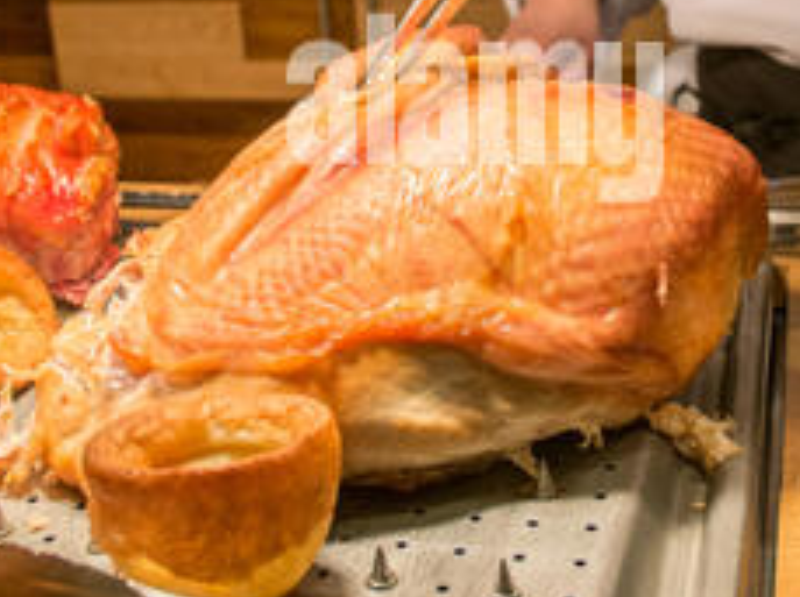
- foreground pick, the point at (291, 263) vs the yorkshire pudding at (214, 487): yorkshire pudding at (214, 487)
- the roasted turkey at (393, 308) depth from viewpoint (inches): 31.9
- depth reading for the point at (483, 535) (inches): 31.0
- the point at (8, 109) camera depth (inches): 39.1
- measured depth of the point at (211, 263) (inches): 33.3
